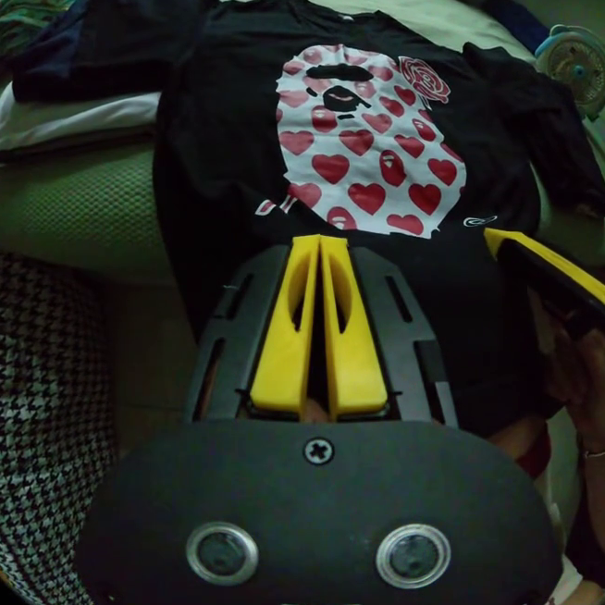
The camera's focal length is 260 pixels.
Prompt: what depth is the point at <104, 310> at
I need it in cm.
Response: 56.7

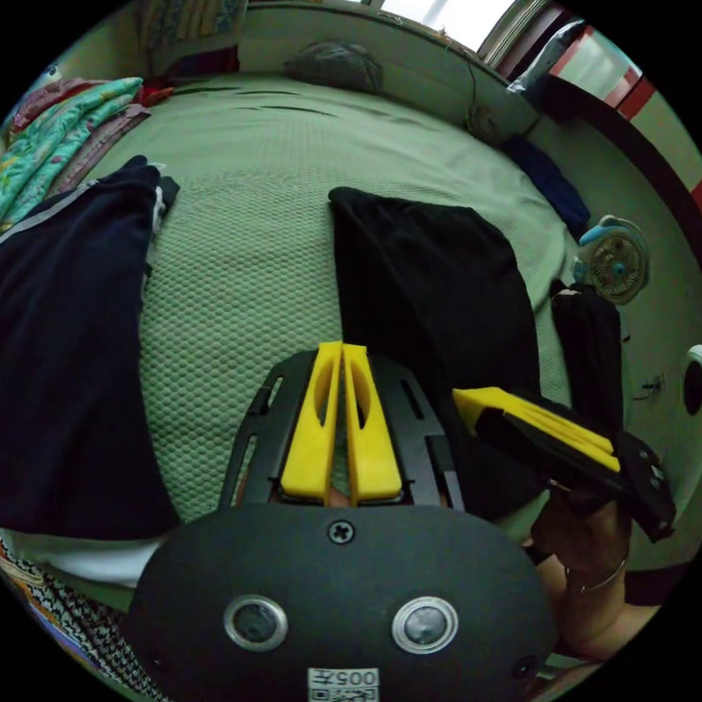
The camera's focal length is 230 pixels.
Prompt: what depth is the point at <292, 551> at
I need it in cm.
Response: 4.1

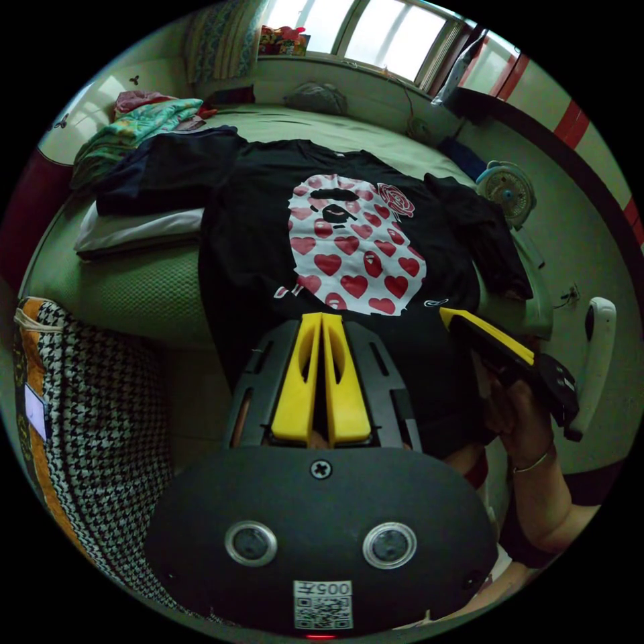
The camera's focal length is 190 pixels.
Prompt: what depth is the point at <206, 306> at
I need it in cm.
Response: 22.0

